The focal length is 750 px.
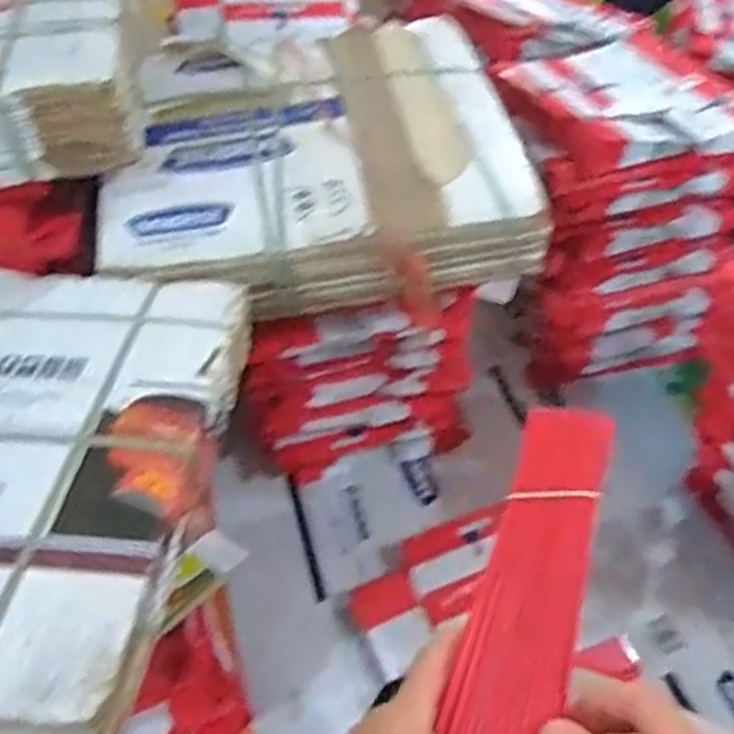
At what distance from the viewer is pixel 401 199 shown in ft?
2.758

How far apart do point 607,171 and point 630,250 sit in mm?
172

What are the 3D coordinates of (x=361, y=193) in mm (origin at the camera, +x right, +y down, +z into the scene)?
(-7, -202, 861)

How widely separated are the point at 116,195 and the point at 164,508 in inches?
16.96

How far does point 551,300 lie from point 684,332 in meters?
0.280

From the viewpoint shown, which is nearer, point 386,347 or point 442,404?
point 386,347

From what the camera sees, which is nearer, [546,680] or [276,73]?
[546,680]

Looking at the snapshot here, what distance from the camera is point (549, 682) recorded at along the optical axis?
0.392 meters

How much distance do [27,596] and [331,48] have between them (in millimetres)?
824

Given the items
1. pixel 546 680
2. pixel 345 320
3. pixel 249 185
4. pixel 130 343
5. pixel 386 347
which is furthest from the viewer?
pixel 386 347

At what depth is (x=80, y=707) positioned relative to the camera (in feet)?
1.742

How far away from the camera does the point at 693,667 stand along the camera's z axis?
1047mm

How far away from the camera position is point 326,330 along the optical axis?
1.014m

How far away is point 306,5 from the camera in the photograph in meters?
1.397

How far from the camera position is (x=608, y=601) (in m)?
1.163

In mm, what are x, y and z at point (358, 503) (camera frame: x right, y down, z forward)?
(-14, 224, 1267)

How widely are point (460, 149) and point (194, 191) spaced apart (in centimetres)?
32.8

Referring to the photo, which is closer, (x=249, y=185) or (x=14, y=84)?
(x=14, y=84)

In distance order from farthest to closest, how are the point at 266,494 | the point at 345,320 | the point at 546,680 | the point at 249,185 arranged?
1. the point at 266,494
2. the point at 345,320
3. the point at 249,185
4. the point at 546,680

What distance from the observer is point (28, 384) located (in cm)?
71.0

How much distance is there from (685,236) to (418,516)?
2.056 feet

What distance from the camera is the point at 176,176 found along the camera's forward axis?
2.949ft

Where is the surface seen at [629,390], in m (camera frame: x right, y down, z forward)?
(0.483, 0.043, 1.385)
